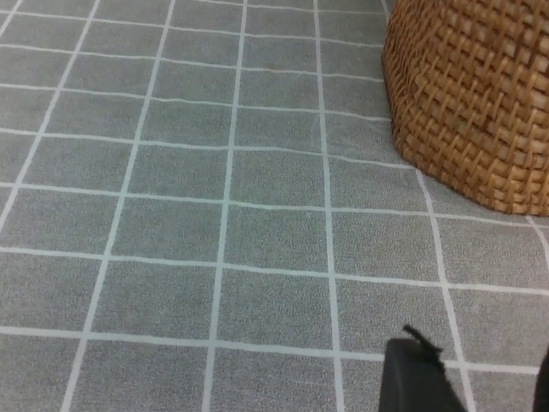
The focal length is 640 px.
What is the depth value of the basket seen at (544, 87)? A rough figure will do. Estimated at 27 centimetres.
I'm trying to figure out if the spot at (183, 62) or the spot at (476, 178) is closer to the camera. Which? The spot at (476, 178) is the nearer one.
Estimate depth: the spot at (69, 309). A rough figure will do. About 25 centimetres.
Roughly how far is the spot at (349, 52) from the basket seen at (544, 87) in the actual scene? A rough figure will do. They're about 17 centimetres apart.
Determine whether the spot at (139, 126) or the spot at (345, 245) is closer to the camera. It looks like the spot at (345, 245) is nearer.
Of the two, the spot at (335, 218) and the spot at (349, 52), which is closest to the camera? Closer: the spot at (335, 218)
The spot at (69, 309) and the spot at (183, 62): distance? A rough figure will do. Approximately 19 centimetres.
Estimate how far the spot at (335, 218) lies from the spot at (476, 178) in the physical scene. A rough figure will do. Best guess: 7 centimetres.
